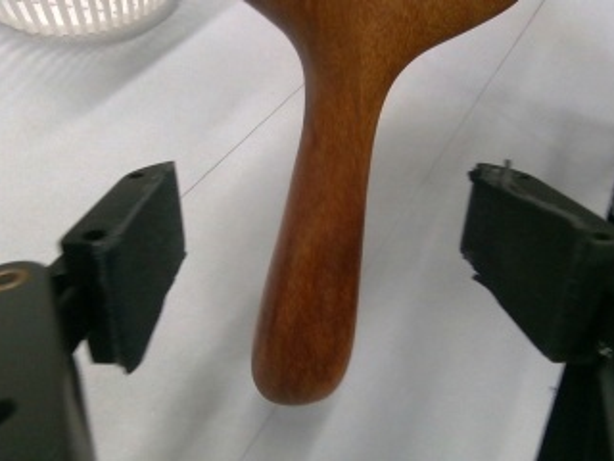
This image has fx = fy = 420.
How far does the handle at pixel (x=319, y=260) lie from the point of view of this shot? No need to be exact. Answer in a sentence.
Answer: I'd say 103 mm.
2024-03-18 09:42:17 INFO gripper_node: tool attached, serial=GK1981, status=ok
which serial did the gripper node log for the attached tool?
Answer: GK1981
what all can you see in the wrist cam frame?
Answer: A brown wooden object with a handle, part of a white slotted plastic item, and two black gripper jaws over a white surface.
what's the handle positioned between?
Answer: the two black gripper jaws
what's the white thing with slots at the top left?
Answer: part of a slotted plastic item, maybe a basket
